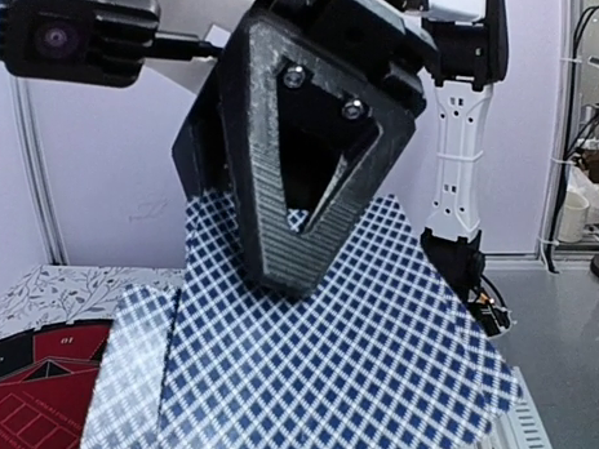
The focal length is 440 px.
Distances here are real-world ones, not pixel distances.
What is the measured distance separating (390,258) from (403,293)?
0.014 metres

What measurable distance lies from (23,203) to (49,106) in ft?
0.682

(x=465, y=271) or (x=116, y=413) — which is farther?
(x=465, y=271)

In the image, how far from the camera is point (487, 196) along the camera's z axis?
0.754m

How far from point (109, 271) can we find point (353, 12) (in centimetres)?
78.2

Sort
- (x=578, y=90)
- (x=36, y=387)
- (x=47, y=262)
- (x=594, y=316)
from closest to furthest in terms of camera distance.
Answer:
(x=36, y=387) → (x=594, y=316) → (x=578, y=90) → (x=47, y=262)

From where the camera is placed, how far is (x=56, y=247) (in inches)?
34.44

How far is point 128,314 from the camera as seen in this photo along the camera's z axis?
85 mm

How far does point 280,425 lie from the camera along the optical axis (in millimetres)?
73

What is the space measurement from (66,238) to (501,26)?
905mm

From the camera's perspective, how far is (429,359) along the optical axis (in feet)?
0.291

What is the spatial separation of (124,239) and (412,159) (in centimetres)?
59.4

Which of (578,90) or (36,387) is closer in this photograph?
(36,387)

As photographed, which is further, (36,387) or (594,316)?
(594,316)

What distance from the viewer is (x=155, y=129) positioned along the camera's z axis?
2.546 feet

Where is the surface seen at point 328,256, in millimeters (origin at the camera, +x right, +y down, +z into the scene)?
(7, 8, 111)

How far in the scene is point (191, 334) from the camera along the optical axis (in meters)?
0.087

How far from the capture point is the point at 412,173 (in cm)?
77.7

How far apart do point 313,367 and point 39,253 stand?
949 mm

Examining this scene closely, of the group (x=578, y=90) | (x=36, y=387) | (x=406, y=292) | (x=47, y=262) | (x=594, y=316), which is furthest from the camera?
(x=47, y=262)

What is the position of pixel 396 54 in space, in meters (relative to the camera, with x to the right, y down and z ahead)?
(0.034, -0.060, 0.144)

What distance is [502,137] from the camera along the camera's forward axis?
71.1 cm

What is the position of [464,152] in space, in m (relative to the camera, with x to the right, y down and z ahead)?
(0.188, -0.083, 0.477)
